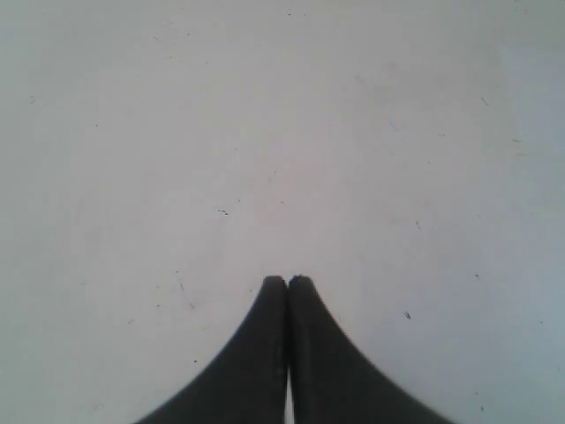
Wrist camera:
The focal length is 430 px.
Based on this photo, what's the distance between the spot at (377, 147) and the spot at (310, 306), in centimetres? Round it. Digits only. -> 30
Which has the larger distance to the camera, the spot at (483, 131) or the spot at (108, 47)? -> spot at (108, 47)
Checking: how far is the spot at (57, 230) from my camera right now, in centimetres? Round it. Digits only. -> 31
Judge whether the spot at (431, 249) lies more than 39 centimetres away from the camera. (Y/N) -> N.
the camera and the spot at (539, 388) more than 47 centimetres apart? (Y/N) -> N.
